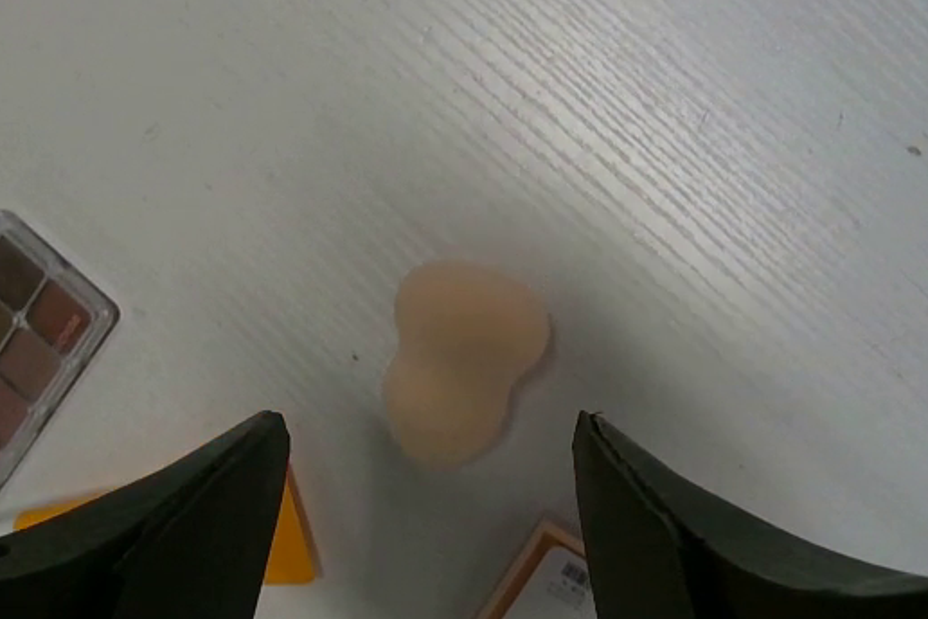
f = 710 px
the palette at (4, 324) side relative to gripper (left/right) = left
fingertips to the palette at (4, 324) along approach axis (mm) = 65
